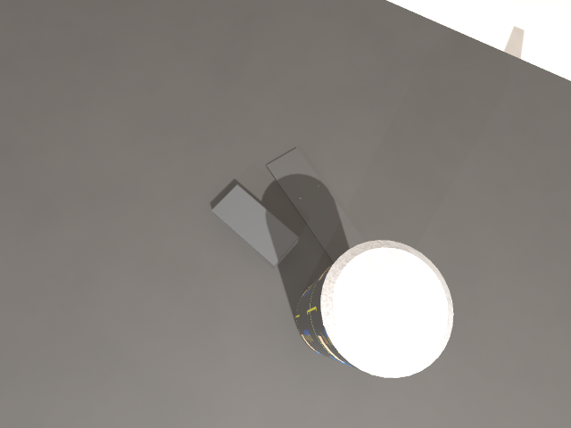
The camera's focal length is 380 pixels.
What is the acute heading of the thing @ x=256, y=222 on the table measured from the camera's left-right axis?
41°
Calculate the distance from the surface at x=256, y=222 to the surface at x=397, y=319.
147 mm
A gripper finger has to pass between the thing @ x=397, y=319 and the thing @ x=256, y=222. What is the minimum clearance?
28 mm
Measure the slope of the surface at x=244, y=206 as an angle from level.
0°
